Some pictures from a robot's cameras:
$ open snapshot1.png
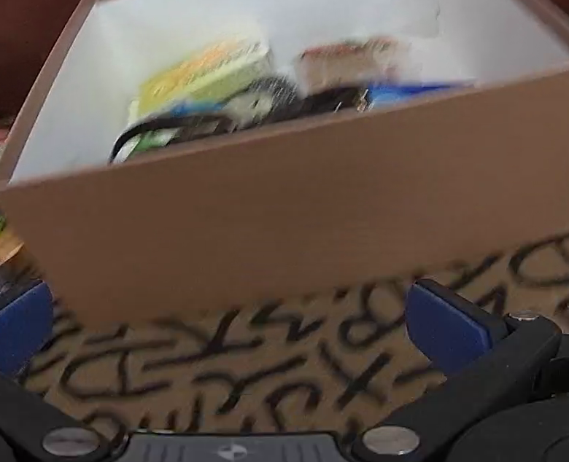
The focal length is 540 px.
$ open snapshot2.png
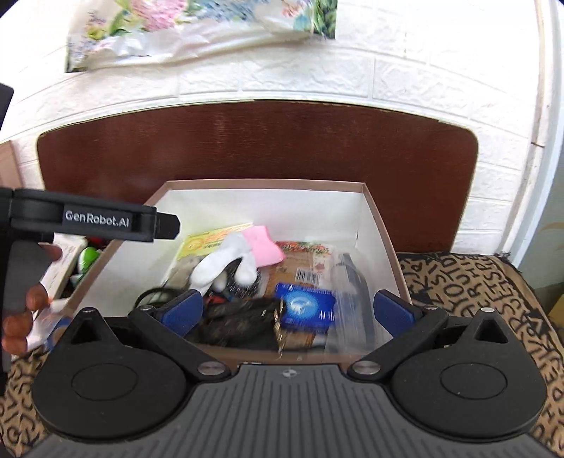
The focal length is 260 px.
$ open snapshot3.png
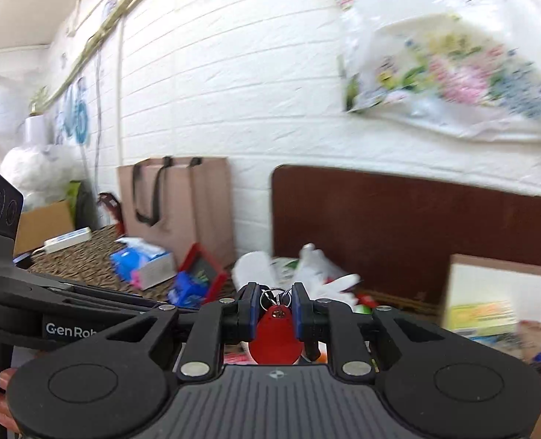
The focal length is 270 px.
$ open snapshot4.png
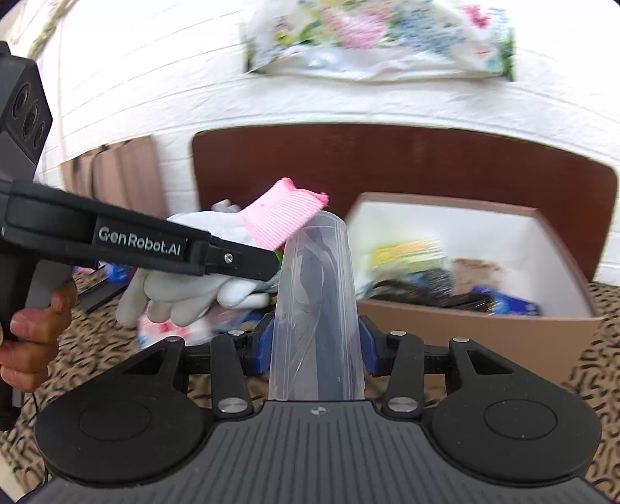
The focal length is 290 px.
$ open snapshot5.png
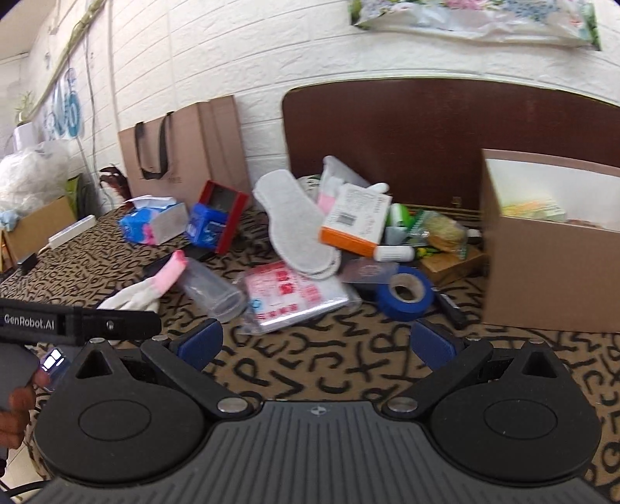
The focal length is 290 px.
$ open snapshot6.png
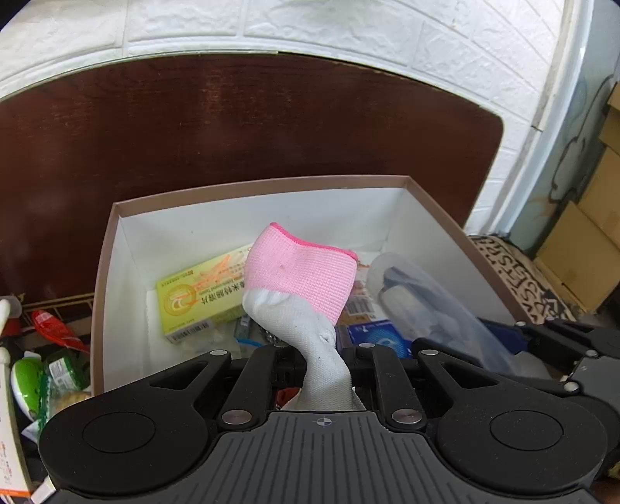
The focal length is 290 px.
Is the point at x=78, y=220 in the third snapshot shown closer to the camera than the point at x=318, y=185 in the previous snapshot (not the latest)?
no
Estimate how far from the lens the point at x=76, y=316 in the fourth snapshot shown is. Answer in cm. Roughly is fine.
38
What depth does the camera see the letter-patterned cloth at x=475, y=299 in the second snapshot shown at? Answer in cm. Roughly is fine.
32
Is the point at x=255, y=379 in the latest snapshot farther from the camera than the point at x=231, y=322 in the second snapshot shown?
no
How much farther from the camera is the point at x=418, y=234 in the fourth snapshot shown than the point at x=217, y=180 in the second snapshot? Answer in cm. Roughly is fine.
10
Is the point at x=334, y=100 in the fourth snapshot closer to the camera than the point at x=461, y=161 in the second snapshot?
no
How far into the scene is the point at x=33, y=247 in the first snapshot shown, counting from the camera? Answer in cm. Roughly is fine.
26
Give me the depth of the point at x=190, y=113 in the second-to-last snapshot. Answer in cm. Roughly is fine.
46
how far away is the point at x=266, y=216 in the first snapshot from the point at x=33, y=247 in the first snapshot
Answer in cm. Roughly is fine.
12
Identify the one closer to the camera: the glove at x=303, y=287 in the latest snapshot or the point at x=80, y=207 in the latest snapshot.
glove at x=303, y=287 in the latest snapshot
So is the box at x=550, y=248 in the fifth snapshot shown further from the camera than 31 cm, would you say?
no
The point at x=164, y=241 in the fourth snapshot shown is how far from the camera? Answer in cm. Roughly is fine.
10
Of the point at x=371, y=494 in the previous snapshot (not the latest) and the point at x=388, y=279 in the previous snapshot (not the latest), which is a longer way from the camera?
point at x=388, y=279 in the previous snapshot (not the latest)
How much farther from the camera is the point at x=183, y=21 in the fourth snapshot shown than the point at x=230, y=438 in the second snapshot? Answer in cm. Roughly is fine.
39
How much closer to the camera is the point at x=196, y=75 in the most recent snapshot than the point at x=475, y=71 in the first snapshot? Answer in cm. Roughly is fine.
23
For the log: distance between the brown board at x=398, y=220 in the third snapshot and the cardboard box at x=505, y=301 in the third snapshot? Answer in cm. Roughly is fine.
25
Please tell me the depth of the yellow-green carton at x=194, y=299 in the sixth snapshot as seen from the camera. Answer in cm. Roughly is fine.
25
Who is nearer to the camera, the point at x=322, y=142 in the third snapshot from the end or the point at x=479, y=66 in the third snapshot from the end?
point at x=479, y=66 in the third snapshot from the end
